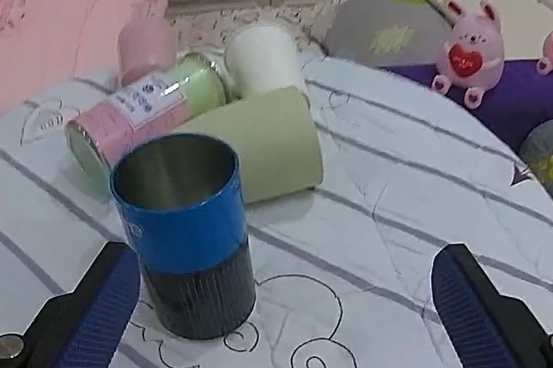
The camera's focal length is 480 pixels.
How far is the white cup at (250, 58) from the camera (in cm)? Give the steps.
True size ≈ 6.6 cm
Edge pixels: (224, 61), (298, 55)
Apparent size = √((298 − 224)² + (61 − 55)²) = 74 px
Depth = focal length × true size / apparent size = 480 × 6.6 / 74 = 42.8 cm
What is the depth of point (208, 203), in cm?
21.0
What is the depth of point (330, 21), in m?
1.406
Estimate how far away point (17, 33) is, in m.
0.946
